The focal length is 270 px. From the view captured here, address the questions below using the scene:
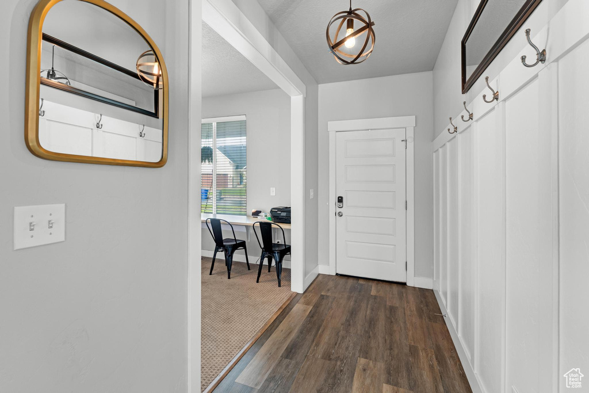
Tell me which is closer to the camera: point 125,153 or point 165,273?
point 125,153

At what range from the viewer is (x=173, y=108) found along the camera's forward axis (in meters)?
1.30

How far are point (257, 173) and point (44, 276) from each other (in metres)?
3.44

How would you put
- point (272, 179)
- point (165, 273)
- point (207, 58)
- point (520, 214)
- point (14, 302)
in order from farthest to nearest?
point (272, 179) → point (207, 58) → point (165, 273) → point (520, 214) → point (14, 302)

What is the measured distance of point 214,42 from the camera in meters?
2.71

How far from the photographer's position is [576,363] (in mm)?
729

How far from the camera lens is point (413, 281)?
3.29 meters

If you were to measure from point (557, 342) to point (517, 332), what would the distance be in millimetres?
316

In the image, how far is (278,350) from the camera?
78.5 inches

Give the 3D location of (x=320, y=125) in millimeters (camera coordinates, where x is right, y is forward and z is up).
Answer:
(344, 3676, 959)

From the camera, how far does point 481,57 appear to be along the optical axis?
1480 millimetres

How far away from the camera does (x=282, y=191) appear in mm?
4086

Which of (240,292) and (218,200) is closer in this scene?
(240,292)

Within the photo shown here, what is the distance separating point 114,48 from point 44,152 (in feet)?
1.58

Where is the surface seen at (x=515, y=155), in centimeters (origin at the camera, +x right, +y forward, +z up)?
(88, 109, 16)

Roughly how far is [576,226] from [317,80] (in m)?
3.25

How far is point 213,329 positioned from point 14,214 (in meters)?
1.87

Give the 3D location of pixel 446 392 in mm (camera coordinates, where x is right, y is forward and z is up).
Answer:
(884, 1595, -1141)

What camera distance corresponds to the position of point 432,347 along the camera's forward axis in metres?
2.03

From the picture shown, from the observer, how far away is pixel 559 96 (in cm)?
80

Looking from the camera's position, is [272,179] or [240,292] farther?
[272,179]

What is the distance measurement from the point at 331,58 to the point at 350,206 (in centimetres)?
175

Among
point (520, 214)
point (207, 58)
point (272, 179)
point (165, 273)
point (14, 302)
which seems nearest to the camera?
point (14, 302)
